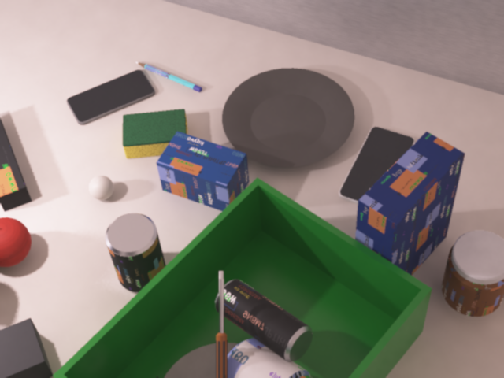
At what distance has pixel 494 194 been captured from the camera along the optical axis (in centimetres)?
136.2

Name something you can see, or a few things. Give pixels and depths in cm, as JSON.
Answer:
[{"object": "plate", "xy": [288, 117], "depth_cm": 147.7}, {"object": "can", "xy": [135, 250], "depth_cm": 120.2}]

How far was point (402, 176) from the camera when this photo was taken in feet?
3.734

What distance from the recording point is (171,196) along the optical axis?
4.574 feet

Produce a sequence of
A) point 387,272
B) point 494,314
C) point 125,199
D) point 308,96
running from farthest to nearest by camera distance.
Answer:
1. point 308,96
2. point 125,199
3. point 494,314
4. point 387,272

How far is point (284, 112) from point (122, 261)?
43.0cm

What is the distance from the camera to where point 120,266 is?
123.2cm

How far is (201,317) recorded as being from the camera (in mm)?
1254

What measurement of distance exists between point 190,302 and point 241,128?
0.338 meters

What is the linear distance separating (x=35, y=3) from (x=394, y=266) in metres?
0.951

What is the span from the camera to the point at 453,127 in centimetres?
144.8

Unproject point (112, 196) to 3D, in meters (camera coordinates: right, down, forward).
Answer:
(-0.227, 0.012, 1.401)

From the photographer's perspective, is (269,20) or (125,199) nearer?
(125,199)

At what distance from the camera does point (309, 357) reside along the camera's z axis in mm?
1206

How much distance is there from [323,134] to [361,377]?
502 millimetres

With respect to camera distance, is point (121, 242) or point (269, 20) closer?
point (121, 242)

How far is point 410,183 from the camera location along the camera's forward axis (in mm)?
1130

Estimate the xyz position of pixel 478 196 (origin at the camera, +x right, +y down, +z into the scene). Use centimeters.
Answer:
(35.8, 1.2, 136.1)
